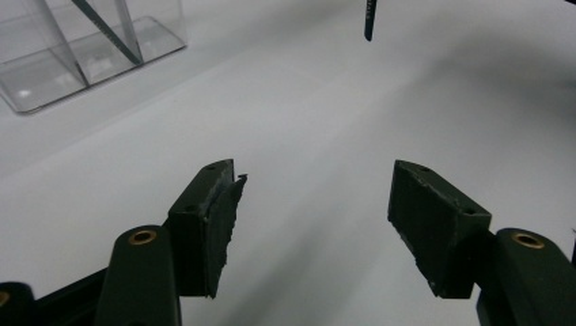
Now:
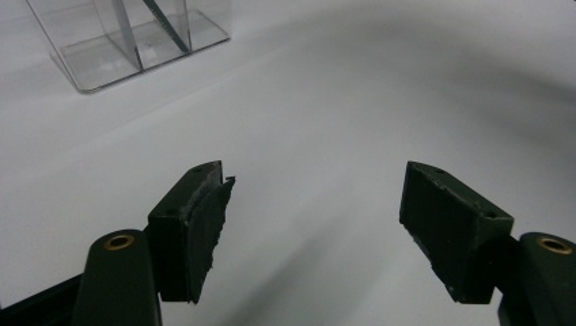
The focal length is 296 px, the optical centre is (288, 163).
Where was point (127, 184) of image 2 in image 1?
[70, 212]
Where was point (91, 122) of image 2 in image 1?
[32, 146]
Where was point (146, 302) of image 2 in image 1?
on the gripper
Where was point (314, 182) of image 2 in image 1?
[274, 197]
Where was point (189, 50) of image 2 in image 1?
[140, 62]
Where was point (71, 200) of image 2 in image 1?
[4, 236]
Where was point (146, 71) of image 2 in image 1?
[92, 86]
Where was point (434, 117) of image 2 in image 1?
[401, 119]
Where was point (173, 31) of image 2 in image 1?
[120, 43]
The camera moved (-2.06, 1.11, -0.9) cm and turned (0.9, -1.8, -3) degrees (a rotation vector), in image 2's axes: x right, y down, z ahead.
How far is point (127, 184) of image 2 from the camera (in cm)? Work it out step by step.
In image 1: (70, 212)
Lens distortion: small
Without the rotation = (70, 212) rotated by (-0.9, 1.8, 3) degrees = (81, 205)
Shift in x = 81 − 127 = -46 px
Pixels from centre = 81 − 288 = -207 px
Depth = (focal length × move right − pixels from centre × move ahead) ÷ shift = (296 × (-2.06) − (-207) × (-0.9)) ÷ (-46) = (-609.76 − 186.3) ÷ (-46) = -796.06 ÷ (-46) = 17.3 cm
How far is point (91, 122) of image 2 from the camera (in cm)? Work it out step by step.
In image 1: (32, 146)
Lens distortion: small
Without the rotation = (32, 146) rotated by (-0.9, 1.8, 3) degrees = (49, 138)
Shift in x = 49 − 91 = -42 px
Pixels from centre = 49 − 288 = -239 px
Depth = (focal length × move right − pixels from centre × move ahead) ÷ shift = (296 × (-2.06) − (-239) × (-0.9)) ÷ (-42) = (-609.76 − 215.1) ÷ (-42) = -824.86 ÷ (-42) = 19.6 cm
